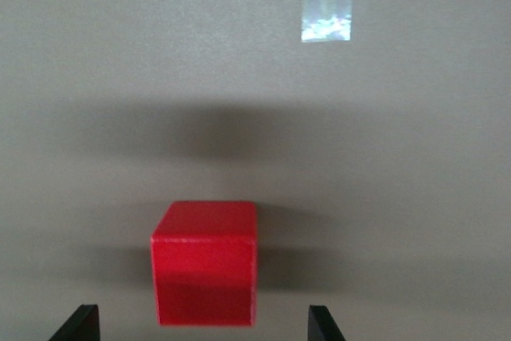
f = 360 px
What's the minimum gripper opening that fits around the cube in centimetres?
about 4.8 centimeters

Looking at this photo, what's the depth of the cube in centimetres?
about 16.1 centimeters

